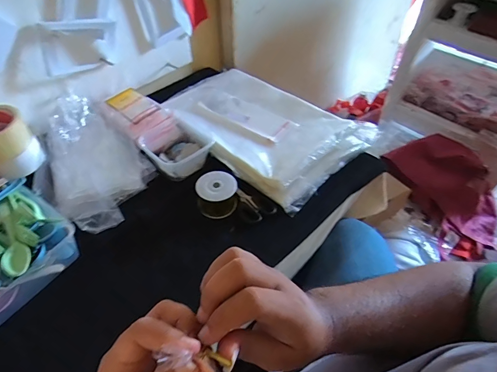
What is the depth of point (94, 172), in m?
0.596
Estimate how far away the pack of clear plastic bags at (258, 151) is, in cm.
72.9
